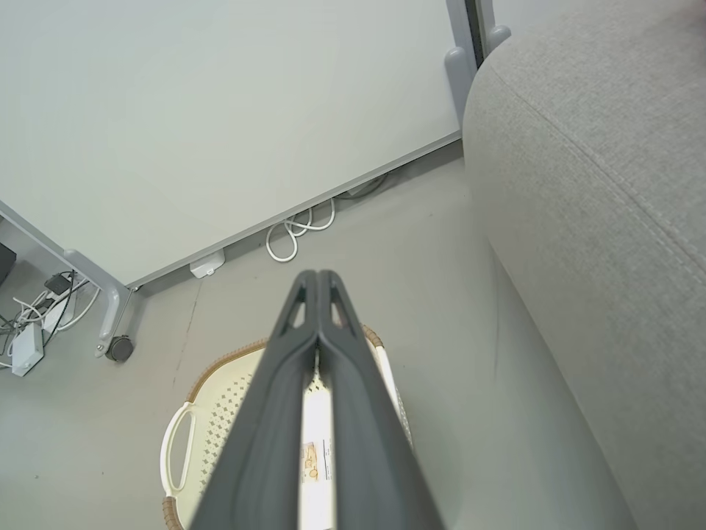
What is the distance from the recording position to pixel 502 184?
36.3 centimetres

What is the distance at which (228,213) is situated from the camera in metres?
0.84

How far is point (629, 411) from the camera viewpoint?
239 millimetres

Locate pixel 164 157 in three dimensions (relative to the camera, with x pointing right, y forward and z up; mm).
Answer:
(-395, 711, 224)

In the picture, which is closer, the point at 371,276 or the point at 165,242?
the point at 371,276

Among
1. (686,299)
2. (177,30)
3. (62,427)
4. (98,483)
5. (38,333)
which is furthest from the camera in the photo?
(38,333)

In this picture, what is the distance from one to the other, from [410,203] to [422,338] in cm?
34.3

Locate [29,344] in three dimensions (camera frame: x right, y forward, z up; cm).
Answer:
(-107.1, 106.4, -26.6)

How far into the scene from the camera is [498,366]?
1.766 ft

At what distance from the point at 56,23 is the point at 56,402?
0.90 metres

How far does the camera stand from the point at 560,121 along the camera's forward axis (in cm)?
28.4

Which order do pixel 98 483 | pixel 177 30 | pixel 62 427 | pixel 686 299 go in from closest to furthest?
pixel 686 299, pixel 177 30, pixel 98 483, pixel 62 427

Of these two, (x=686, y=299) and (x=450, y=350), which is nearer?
(x=686, y=299)

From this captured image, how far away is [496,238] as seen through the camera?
458 mm

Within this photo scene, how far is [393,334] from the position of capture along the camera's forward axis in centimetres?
63.4

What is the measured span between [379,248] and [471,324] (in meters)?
0.27

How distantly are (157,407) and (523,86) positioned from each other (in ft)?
2.74

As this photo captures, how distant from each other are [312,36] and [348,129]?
18.5cm

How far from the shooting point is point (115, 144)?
2.208 ft

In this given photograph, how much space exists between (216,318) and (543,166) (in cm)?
75.1

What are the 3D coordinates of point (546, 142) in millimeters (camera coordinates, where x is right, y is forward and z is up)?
(151, 292, 96)

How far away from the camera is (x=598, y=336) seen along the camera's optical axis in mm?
255

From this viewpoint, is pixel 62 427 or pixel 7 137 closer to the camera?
pixel 7 137
